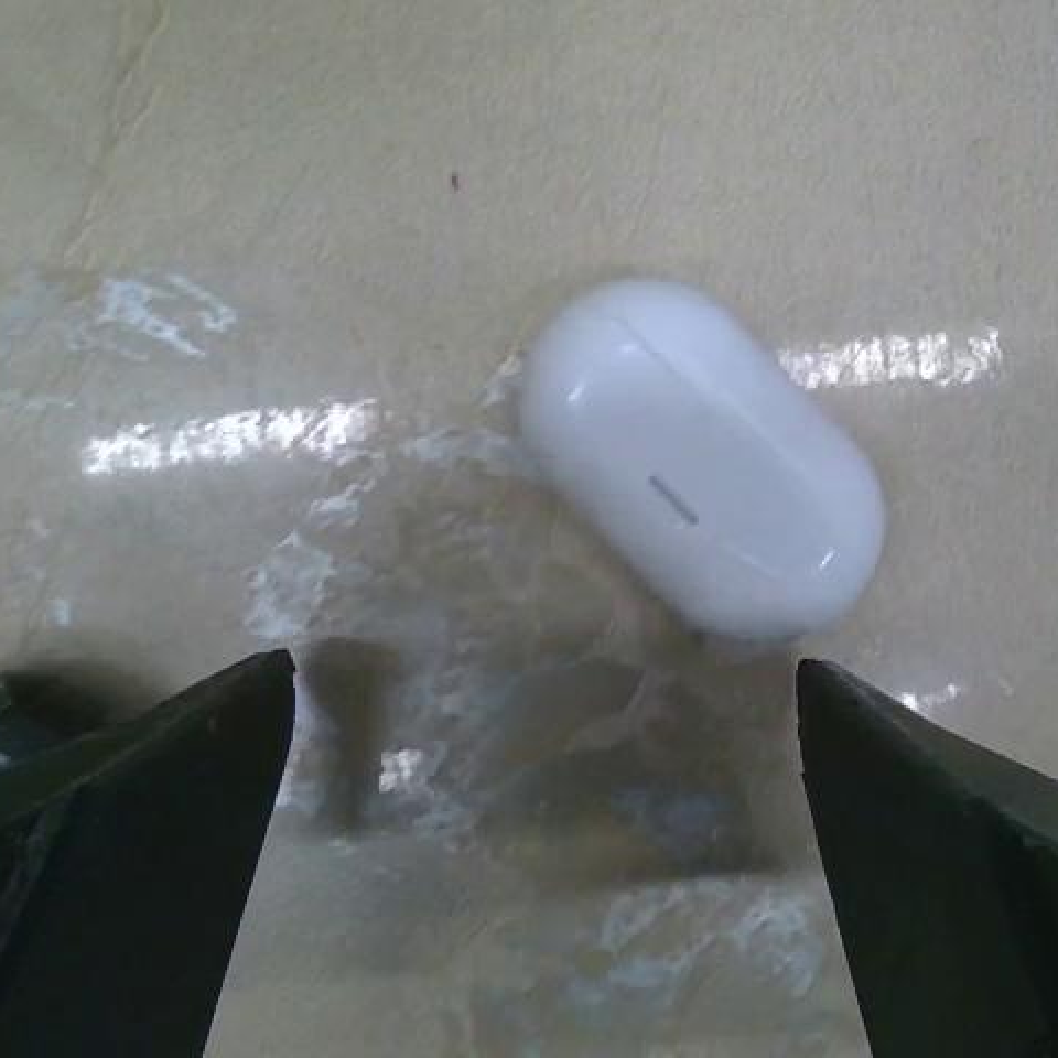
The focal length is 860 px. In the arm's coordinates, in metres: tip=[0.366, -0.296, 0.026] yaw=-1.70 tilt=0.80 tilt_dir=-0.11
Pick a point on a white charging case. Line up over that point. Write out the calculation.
White charging case: pixel (671, 430)
Where the gripper would land: (544, 667)
Error right in the picture ≈ 0.020 m
Error up in the picture ≈ 0.041 m
Picture right, in the arm's axes = (cos(yaw), sin(yaw)) = (cos(-1.70), sin(-1.70)) = (-0.129, -0.992)
Picture up, in the arm's axes = (-sin(yaw), cos(yaw)) = (0.992, -0.129)
Move = error right × picture right + error up × picture up = 0.020 × (-0.129, -0.992) + 0.041 × (0.992, -0.129) = (0.038, -0.025) m
Target = tip + move = (0.366, -0.296) + (0.038, -0.025) = (0.404, -0.321) m
Distance to move = √(0.038² + (-0.025)²) = 0.045 m
Already lined up (within 0.02 m)? 0.045 ≥ 0.02, so no
